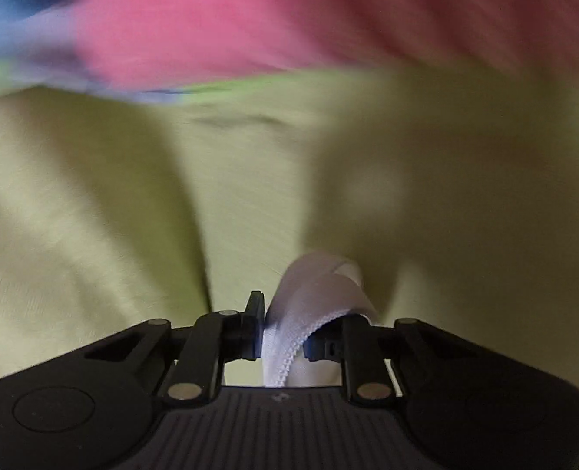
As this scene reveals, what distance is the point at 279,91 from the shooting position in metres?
0.17

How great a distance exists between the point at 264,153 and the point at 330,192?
0.180 feet

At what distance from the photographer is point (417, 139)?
11.3 centimetres

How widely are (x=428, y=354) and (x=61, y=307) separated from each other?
31.0 cm

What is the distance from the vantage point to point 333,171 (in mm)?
148

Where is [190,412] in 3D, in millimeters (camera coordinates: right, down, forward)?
(-18, 33, 52)

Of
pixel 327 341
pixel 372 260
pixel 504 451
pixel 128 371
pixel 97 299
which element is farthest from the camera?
pixel 97 299

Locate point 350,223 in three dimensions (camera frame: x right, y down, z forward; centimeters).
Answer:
(2.8, -0.5, 14.6)

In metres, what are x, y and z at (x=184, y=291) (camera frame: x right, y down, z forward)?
(-0.108, 0.059, 0.320)

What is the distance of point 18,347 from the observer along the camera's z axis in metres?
0.22

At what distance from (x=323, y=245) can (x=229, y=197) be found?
0.315ft

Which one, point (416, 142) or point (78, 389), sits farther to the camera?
point (416, 142)

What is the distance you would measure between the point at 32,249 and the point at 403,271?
0.31 m

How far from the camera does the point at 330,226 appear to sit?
0.15 metres

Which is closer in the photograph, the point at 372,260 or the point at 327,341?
the point at 327,341

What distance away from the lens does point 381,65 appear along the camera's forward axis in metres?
0.11

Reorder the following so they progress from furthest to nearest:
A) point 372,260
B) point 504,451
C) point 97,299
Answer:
1. point 97,299
2. point 372,260
3. point 504,451

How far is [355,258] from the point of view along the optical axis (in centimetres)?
14.6

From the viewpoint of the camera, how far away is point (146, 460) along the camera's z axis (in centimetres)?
3.8

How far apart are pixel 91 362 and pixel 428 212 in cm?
11.9

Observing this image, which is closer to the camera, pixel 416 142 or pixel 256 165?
pixel 416 142

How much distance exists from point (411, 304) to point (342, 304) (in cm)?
4.5

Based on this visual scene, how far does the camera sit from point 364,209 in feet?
0.45
